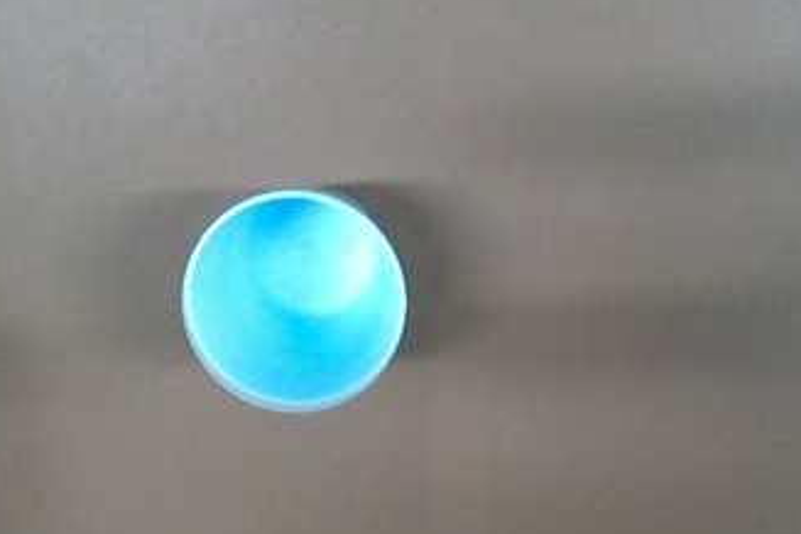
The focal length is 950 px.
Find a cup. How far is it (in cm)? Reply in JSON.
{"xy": [292, 292], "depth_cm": 40.6}
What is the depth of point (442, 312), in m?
0.411
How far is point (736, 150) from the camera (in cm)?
39.3
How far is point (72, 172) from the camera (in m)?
0.404
